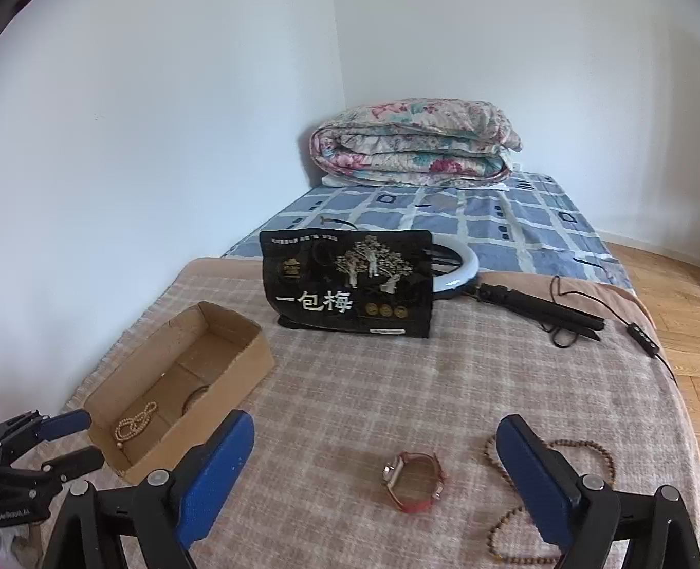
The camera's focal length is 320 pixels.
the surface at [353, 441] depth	29.8 centimeters
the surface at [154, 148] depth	55.2 centimeters
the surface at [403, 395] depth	33.9 centimeters
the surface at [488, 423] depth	28.7 centimeters
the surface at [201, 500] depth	6.2 centimeters
